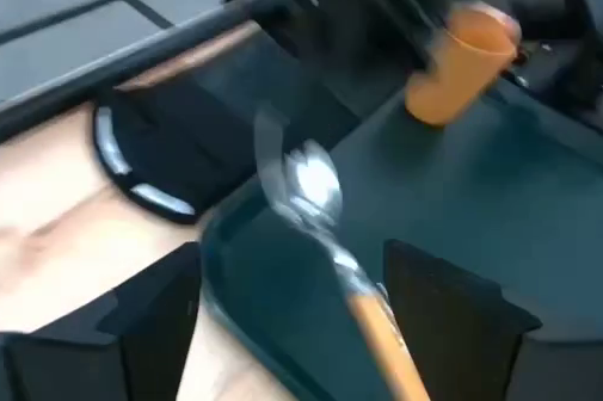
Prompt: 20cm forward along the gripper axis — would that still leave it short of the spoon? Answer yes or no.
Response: No

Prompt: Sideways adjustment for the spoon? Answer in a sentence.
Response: The left/right displacement of the spoon relative to the tool tip is 1.0cm to the right.

